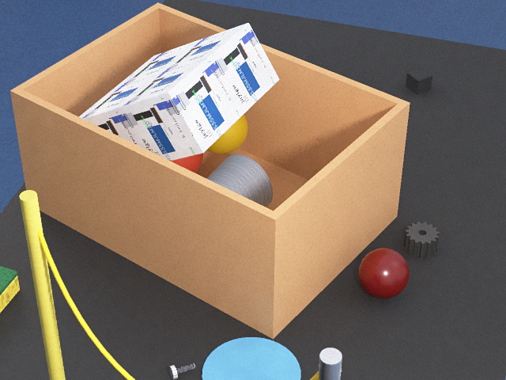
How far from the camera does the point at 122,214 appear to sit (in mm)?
1253

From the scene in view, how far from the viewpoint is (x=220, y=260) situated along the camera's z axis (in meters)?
1.181

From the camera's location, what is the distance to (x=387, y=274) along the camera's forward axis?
1.207 m

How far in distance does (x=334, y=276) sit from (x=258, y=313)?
12.3cm

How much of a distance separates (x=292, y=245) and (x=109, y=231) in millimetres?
256

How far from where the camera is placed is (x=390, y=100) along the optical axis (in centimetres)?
125.4

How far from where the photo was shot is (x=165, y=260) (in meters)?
1.246

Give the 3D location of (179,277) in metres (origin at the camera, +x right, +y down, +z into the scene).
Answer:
(-0.083, 0.099, 1.246)

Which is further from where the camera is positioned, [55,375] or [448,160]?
[448,160]

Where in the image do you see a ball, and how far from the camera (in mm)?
(383, 273), 1207 mm

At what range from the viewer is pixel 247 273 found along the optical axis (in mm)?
1163

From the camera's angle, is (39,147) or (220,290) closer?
(220,290)

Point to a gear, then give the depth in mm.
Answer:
(421, 240), 1287 mm

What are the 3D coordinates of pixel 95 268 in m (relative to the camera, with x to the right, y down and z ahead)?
(-0.184, 0.092, 1.281)

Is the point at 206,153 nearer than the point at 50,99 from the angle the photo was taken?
No

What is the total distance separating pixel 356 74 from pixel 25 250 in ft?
1.879

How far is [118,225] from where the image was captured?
1.270 metres

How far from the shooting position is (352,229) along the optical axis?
125.6 cm

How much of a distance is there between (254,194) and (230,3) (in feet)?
6.676
